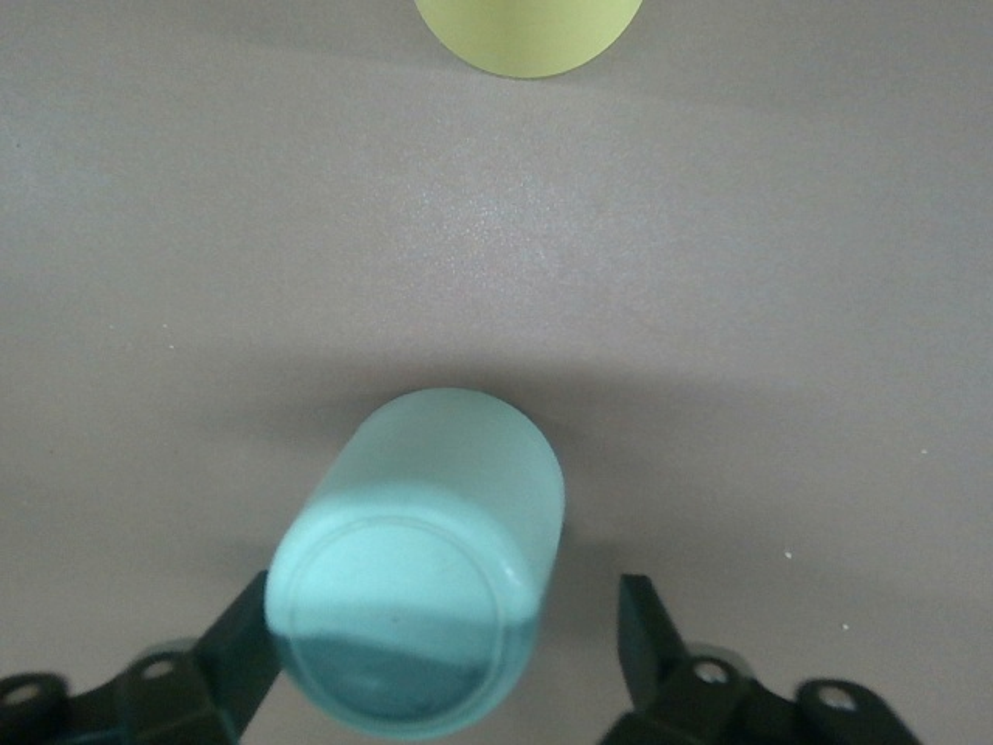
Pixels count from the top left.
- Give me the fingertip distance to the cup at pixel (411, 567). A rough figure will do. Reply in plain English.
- Distance from the fingertips to the cup at pixel (411, 567): 6 cm.
